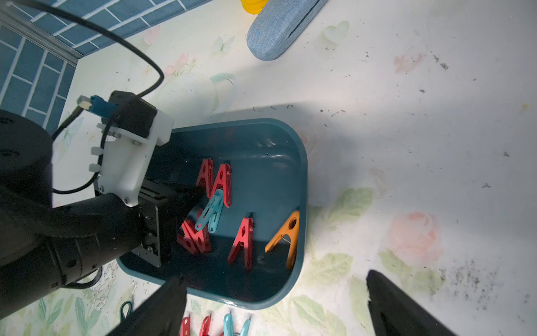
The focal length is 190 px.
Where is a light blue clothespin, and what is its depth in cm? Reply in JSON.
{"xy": [211, 212], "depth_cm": 25.6}
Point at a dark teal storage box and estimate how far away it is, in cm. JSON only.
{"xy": [261, 147], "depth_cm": 25.3}
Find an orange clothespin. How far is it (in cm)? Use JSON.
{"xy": [289, 229], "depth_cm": 21.3}
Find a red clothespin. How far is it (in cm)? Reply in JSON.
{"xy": [245, 235], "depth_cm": 23.1}
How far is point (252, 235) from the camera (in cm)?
23.8
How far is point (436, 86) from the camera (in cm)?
20.5
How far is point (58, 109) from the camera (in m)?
0.537
